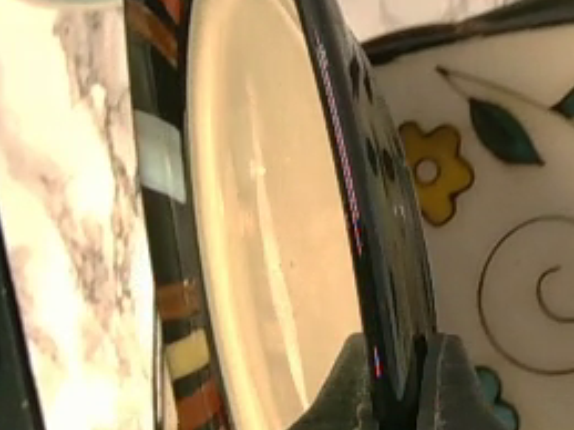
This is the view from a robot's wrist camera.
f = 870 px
**Question:** Determine whether point (x=448, y=251) is located at a distance greater than 400 millimetres from the camera. Yes or no?
**Answer:** no

**Question:** What is the distance between point (x=448, y=251) and point (x=187, y=220), measured point to point? Tell me briefly.
**Answer:** That's roughly 84 millimetres.

**Question:** Point (x=320, y=38) is how far from the camera? Tell me briefly.
**Answer:** Maybe 118 millimetres.

**Question:** Which is further into the scene, point (x=49, y=145) or point (x=519, y=67)? Tell me briefly.
**Answer:** Point (x=49, y=145) is more distant.

**Question:** hey which is further back, point (x=147, y=38) or point (x=340, y=320)
Tell me briefly.
**Answer:** The farther one is point (x=147, y=38).

